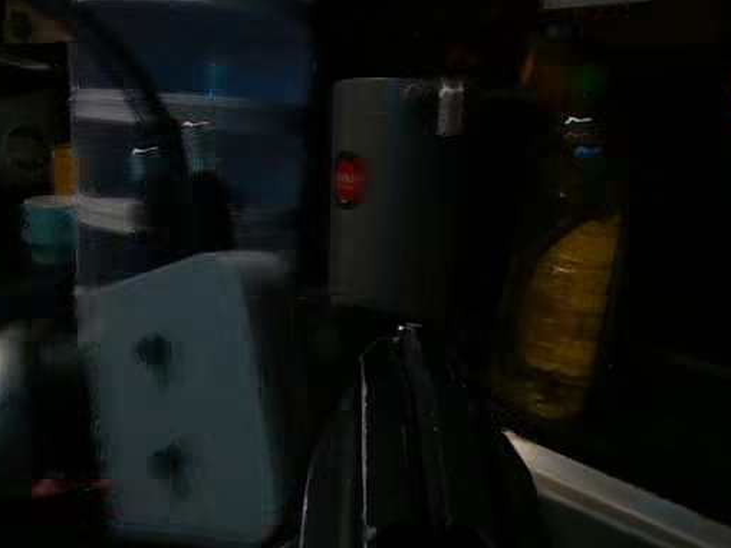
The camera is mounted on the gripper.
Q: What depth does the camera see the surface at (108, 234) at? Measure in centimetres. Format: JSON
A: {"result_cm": 54.2}
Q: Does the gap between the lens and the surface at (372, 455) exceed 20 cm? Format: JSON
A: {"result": false}
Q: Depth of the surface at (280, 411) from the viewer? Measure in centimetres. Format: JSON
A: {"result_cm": 10.3}
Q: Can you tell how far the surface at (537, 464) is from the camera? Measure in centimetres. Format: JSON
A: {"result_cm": 41.9}
